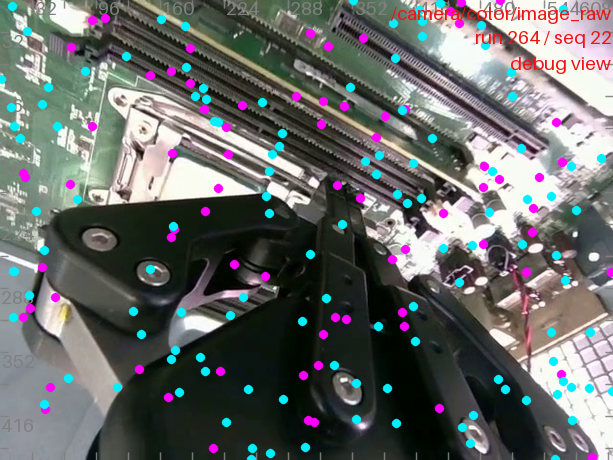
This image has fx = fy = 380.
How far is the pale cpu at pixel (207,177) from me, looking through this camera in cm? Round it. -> Approx. 16 cm.
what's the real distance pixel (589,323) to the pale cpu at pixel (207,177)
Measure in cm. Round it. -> Approx. 17 cm.
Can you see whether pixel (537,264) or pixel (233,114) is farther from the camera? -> Pixel (537,264).
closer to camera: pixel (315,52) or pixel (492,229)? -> Pixel (315,52).
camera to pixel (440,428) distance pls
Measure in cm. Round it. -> Approx. 6 cm.
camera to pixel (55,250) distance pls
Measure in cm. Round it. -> Approx. 7 cm.
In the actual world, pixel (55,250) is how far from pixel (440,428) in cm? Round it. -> Approx. 7 cm.
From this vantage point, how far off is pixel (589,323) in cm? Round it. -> Approx. 16 cm.
